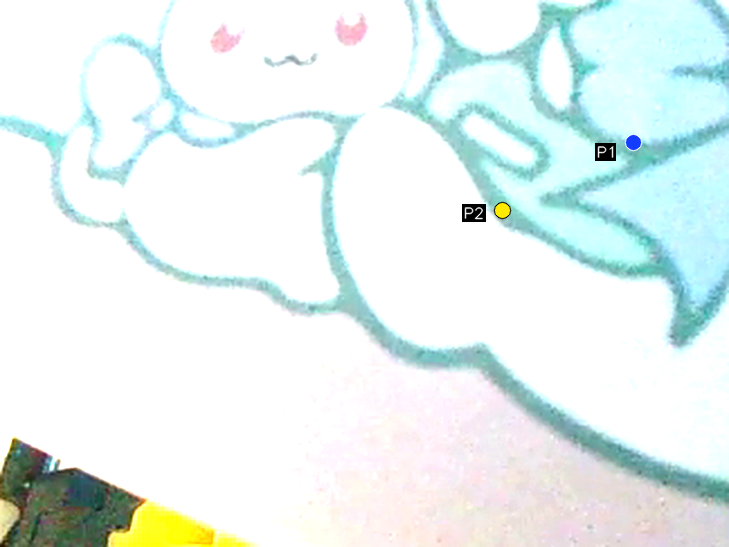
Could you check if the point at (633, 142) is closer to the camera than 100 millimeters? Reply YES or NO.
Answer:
YES
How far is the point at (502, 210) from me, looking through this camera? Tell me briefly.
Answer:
The point at (502, 210) has a depth from the camera of 58 millimeters.
